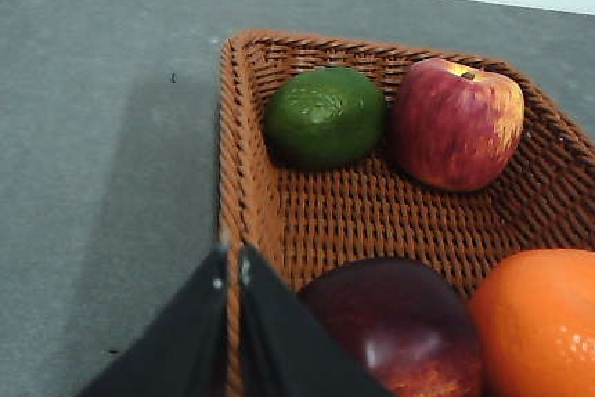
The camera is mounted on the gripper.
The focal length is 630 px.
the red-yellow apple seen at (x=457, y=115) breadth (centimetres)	7
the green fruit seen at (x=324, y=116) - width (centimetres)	7
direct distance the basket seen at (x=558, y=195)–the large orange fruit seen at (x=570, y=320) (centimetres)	13
